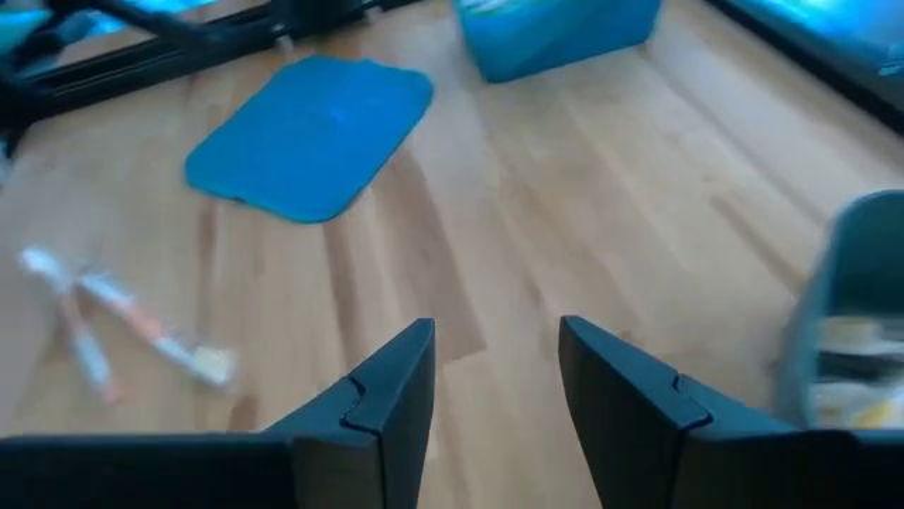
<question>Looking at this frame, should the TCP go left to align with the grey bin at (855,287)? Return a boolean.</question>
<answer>False</answer>
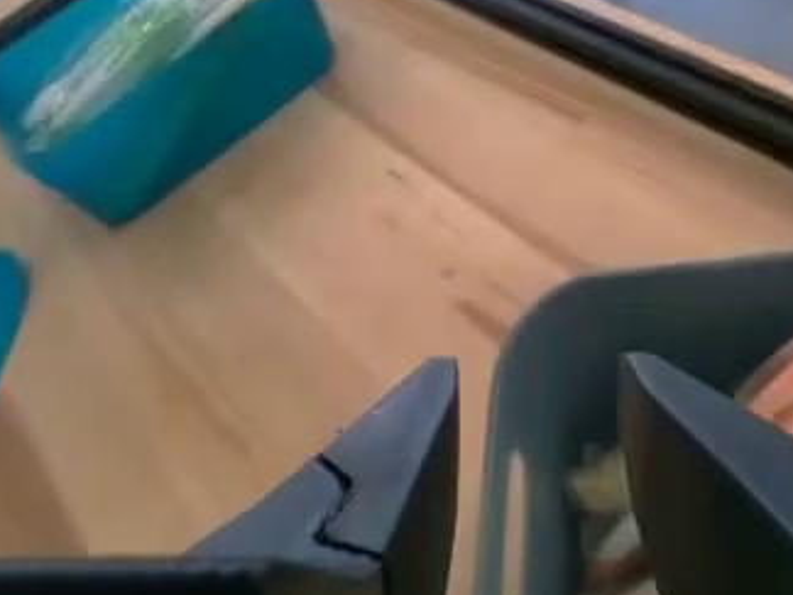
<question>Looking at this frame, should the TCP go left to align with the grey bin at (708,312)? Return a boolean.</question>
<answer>False</answer>
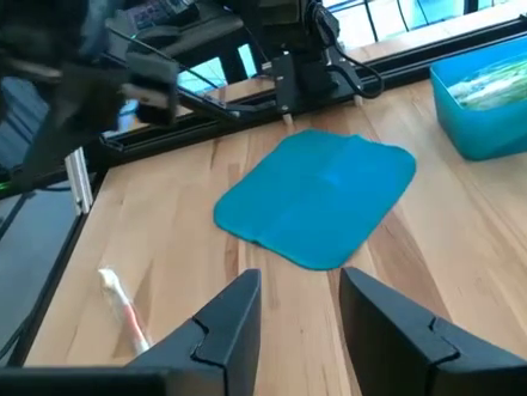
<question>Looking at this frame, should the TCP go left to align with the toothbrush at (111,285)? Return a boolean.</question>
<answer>True</answer>
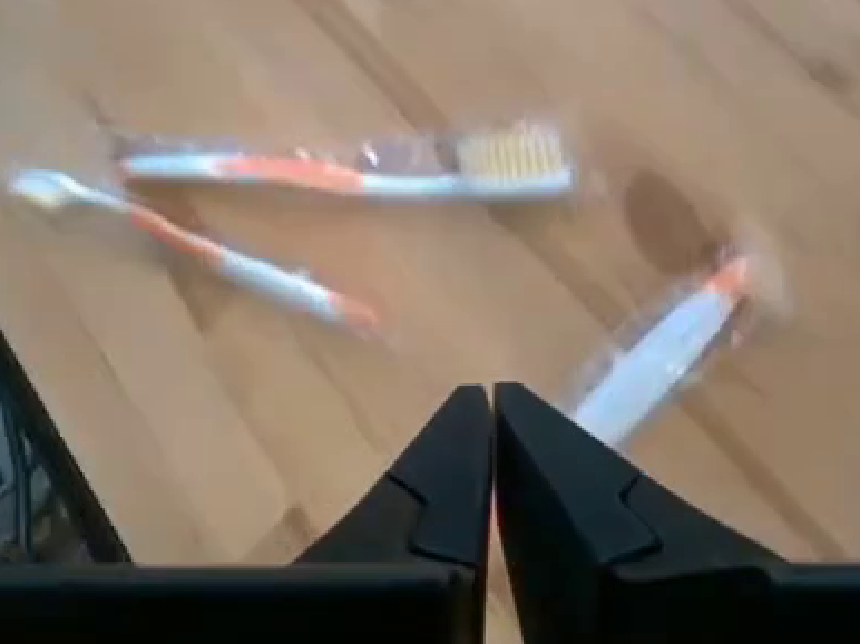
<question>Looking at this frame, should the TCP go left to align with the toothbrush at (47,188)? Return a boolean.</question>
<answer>True</answer>
